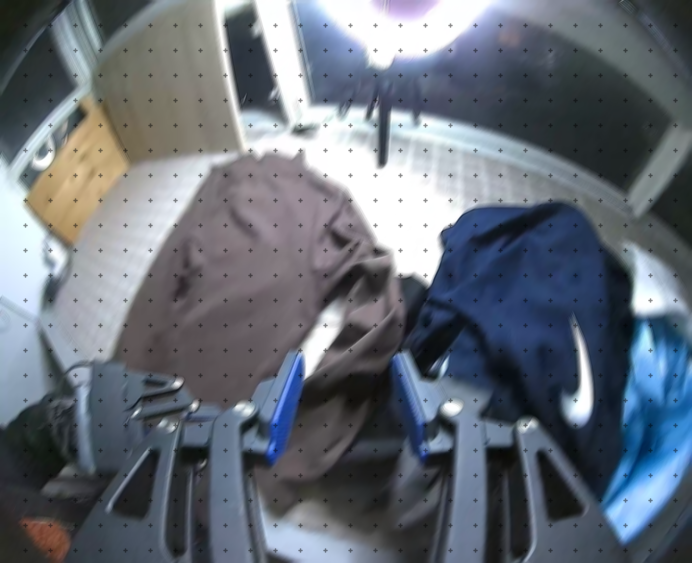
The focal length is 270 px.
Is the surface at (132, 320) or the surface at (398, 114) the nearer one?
the surface at (132, 320)

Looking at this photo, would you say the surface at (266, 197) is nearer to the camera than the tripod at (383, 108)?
no

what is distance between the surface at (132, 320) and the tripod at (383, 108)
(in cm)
~58.1 centimeters

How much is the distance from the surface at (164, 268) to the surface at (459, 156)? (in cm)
~62.2 centimeters

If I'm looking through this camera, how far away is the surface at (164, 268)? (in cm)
~41.5 centimeters

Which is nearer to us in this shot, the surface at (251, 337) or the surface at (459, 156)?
the surface at (251, 337)

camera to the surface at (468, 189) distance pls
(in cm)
~43.2 centimeters

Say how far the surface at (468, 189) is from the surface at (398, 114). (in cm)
~23.9 centimeters

